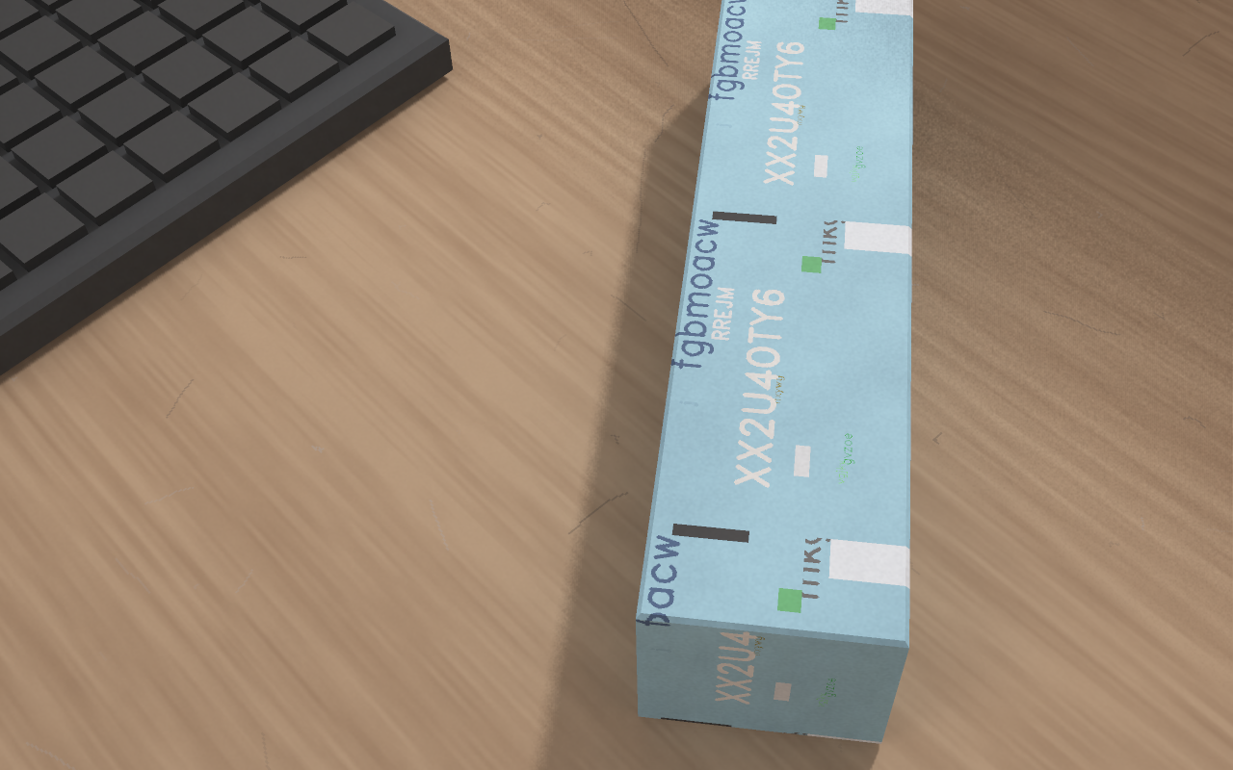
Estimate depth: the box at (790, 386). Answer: 10.4 in
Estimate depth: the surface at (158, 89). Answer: 14.1 in
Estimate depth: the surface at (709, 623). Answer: 9.3 in
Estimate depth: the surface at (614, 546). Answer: 11.4 in
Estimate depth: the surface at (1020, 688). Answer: 10.5 in
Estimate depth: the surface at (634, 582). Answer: 11.2 in
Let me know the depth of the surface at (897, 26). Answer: 13.0 in
